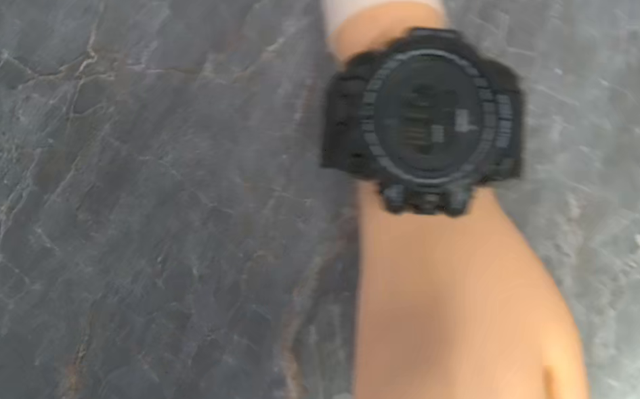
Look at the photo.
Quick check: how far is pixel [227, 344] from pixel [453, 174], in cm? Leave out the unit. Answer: 14.6
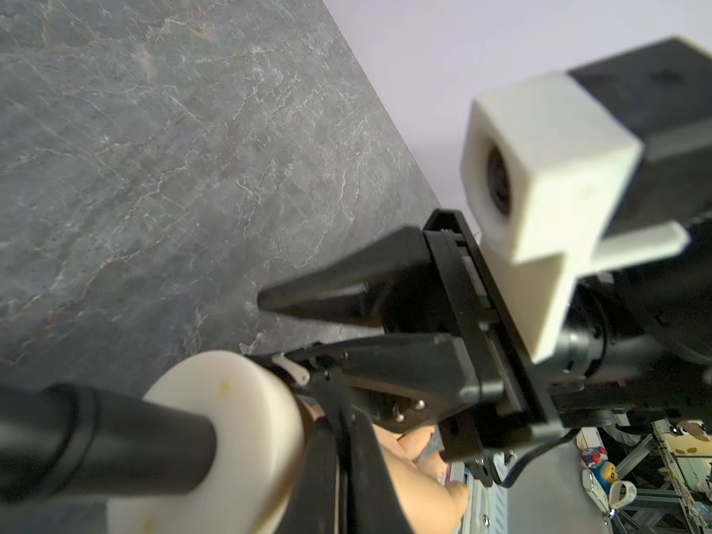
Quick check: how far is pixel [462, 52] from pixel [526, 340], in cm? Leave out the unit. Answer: 51.8
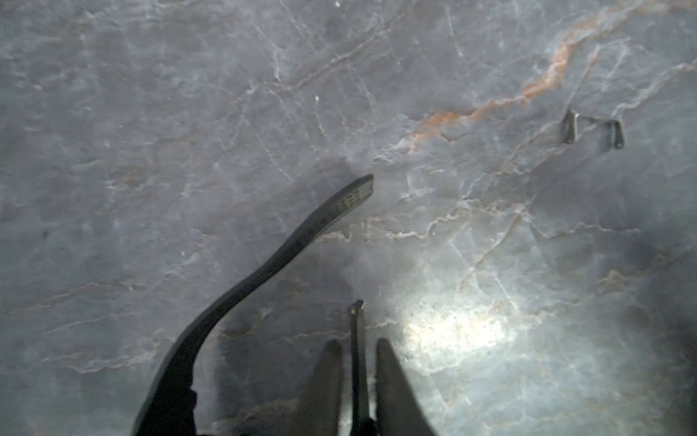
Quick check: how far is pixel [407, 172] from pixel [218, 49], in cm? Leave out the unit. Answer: 9.8
